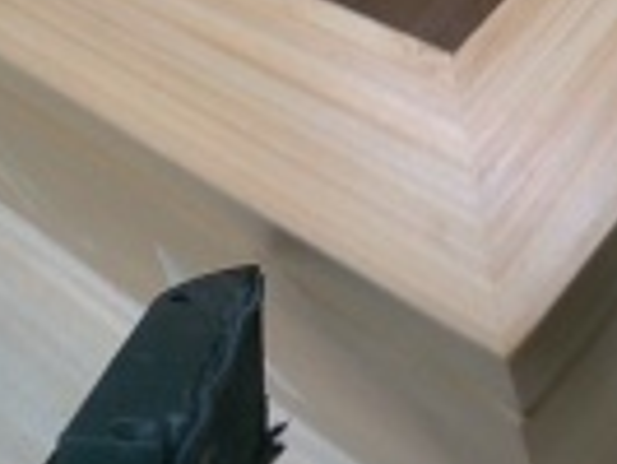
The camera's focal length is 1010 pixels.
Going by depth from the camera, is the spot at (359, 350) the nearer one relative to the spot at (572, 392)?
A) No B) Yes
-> A)
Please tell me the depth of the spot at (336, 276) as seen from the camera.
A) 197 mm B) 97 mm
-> B)
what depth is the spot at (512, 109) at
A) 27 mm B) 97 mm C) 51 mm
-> B)
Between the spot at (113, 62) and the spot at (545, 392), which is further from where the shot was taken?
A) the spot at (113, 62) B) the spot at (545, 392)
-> A)
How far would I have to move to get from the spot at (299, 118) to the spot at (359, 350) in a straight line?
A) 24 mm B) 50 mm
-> A)
